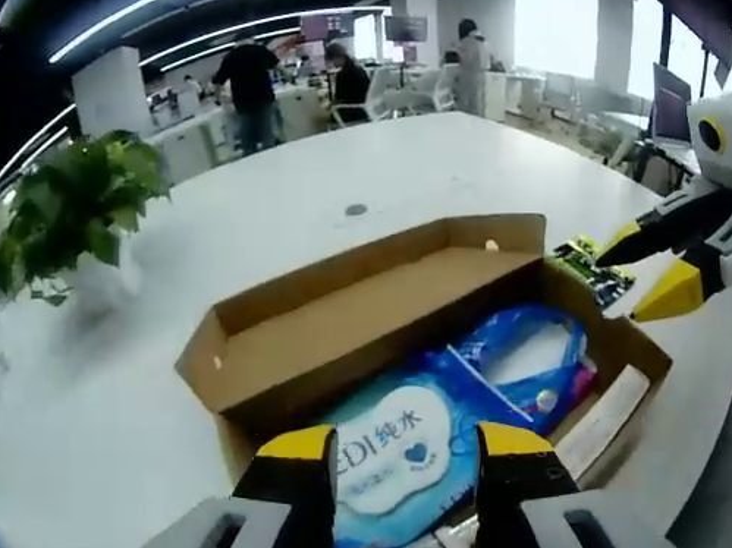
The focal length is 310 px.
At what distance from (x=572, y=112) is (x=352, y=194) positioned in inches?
177.75

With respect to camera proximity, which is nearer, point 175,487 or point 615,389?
point 615,389

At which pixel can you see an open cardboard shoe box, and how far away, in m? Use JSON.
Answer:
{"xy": [292, 330], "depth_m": 0.267}

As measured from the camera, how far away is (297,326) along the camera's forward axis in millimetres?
276

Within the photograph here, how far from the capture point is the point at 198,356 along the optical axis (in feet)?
0.662

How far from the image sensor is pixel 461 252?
338 mm

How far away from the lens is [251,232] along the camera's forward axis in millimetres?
515

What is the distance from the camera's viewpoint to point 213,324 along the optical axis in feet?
0.908

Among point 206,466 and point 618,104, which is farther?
point 618,104

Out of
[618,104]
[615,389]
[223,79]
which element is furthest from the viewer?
[618,104]

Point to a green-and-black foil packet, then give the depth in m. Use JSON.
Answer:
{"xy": [588, 265], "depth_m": 0.346}

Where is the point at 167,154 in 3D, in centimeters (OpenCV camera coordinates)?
(-192.5, -114.4, 236.3)

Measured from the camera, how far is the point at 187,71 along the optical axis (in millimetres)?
4401

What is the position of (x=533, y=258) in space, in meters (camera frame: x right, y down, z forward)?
(0.146, -0.015, 0.244)

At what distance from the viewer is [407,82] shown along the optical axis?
320.4 cm

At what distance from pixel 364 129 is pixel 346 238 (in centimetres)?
64.8

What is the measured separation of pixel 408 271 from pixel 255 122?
266.7 cm

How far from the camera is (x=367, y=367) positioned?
210mm

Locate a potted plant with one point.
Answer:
(72, 213)

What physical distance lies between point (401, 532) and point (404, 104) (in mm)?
3300
